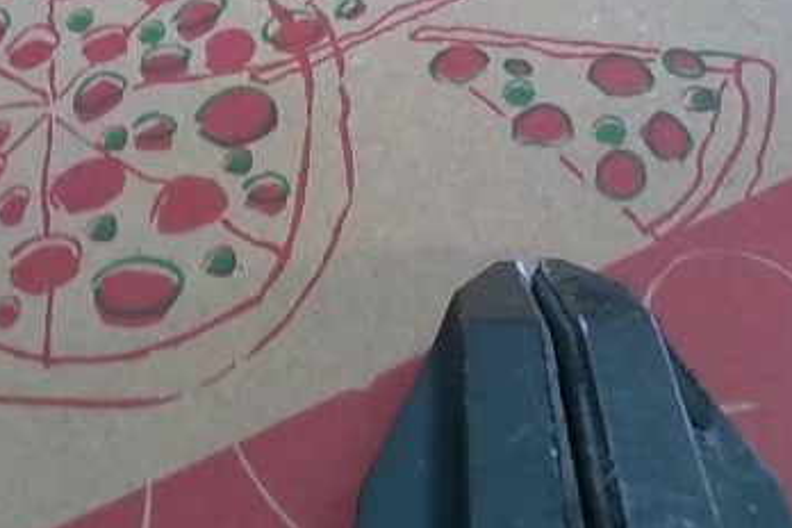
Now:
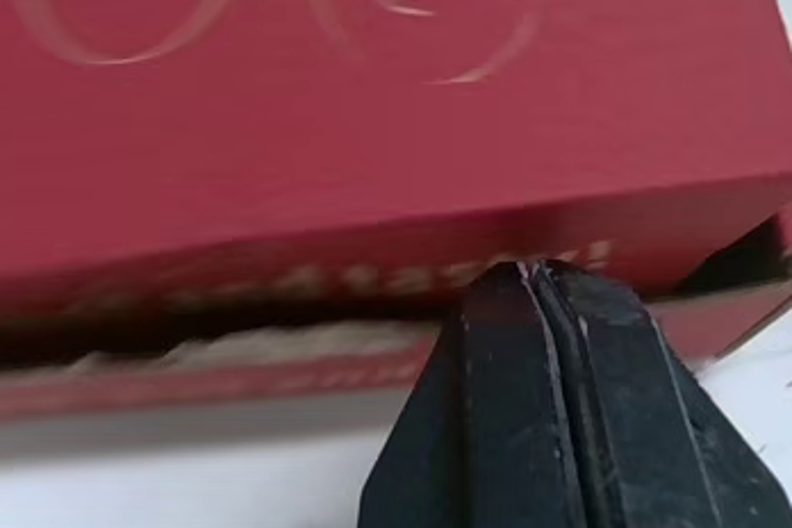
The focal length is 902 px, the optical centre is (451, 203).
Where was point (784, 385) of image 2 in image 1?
out of view
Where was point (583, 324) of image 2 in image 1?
on the gripper
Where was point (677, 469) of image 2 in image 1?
on the gripper
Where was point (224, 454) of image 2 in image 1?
out of view
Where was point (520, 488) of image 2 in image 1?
on the gripper
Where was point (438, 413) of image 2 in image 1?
on the gripper
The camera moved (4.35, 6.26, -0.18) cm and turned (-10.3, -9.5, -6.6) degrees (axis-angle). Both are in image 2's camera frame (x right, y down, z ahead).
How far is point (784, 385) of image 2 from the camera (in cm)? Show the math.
In image 1: out of view, so can't triangulate
Estimated depth ≈ 15.4 cm
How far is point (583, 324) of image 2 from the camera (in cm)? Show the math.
In image 1: it moves with the camera, so can't triangulate
Estimated depth ≈ 7.6 cm
